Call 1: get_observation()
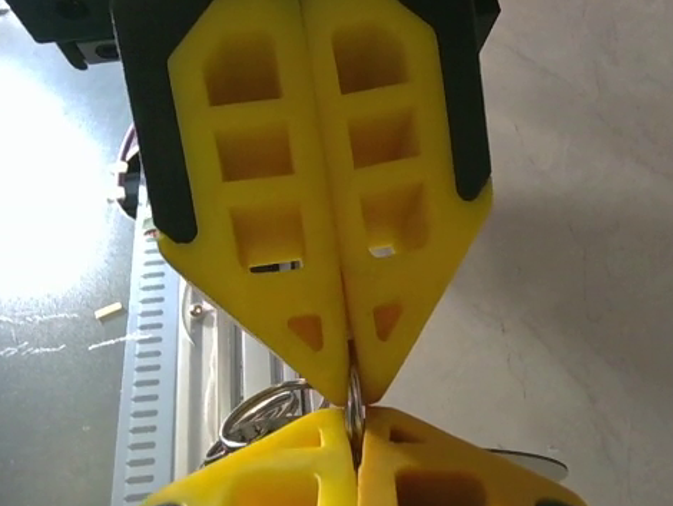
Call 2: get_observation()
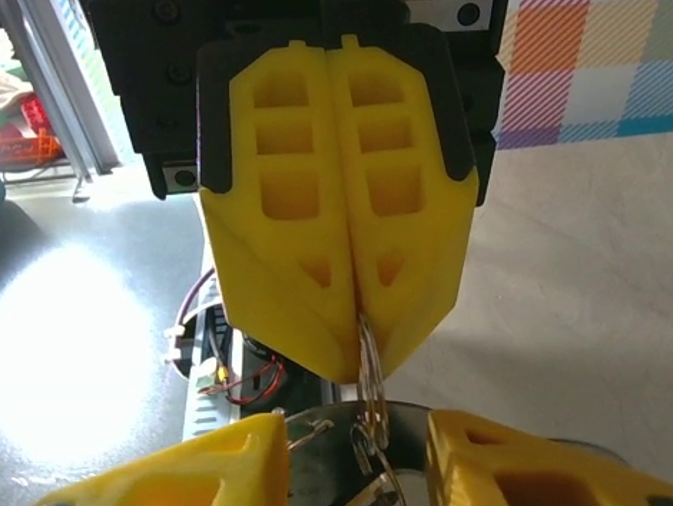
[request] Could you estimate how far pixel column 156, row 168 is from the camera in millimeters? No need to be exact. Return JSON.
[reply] {"estimate_mm": 158}
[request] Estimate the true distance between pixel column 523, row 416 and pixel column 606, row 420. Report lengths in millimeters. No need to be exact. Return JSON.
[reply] {"estimate_mm": 67}
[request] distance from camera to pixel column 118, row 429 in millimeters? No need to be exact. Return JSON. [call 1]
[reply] {"estimate_mm": 404}
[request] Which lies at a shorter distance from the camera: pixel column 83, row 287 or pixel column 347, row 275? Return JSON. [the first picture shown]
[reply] {"estimate": "pixel column 347, row 275"}
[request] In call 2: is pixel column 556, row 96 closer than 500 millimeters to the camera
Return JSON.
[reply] {"estimate": false}
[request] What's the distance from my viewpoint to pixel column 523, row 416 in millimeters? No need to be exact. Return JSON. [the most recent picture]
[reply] {"estimate_mm": 472}
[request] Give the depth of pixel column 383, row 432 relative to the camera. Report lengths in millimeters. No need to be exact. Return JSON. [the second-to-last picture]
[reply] {"estimate_mm": 83}
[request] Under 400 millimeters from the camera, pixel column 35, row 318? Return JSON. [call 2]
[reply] {"estimate": false}
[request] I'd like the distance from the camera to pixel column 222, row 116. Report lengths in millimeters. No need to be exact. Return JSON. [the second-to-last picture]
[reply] {"estimate_mm": 78}
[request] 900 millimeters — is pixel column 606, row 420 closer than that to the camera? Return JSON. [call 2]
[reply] {"estimate": true}
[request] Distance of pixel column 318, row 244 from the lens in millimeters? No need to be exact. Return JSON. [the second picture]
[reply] {"estimate_mm": 95}
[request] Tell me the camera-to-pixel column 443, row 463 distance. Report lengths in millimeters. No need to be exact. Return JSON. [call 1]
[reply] {"estimate_mm": 73}
